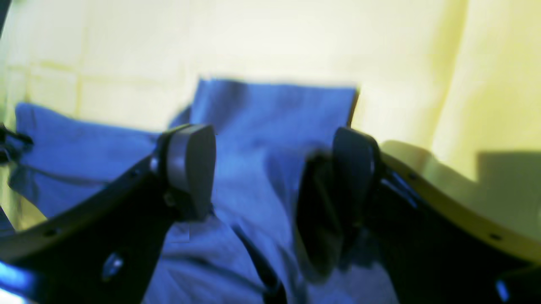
The distance from the camera to the spot at x=104, y=74 is 33.1 centimetres.
The estimated depth of the spot at x=65, y=133 from the camera is 35.4 centimetres.
Of the two, the spot at x=144, y=43 and the spot at x=165, y=168, the one nearest the camera is the spot at x=165, y=168.
Of the spot at x=110, y=197 and the spot at x=375, y=117, nearest the camera position is the spot at x=110, y=197.
The spot at x=125, y=53 appears at a camera distance of 31.0 centimetres.
